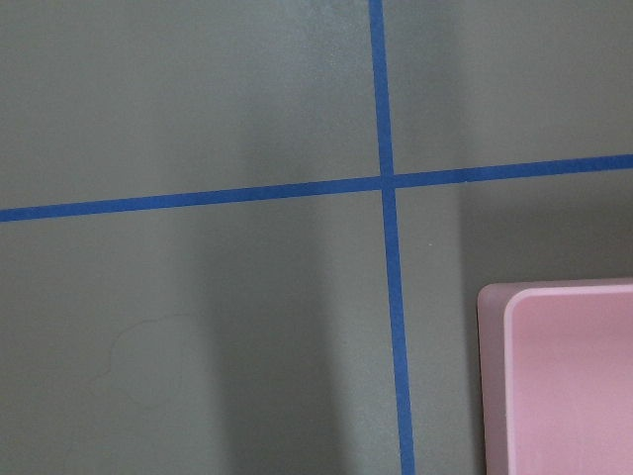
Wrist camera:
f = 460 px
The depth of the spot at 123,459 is 0.366 m.
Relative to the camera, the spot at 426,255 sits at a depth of 0.338 m.
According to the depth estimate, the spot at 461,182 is 0.334 m from the camera.
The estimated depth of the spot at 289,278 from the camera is 0.349 m.
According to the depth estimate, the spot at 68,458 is 0.370 m from the camera.
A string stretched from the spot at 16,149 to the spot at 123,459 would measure 0.265 m.
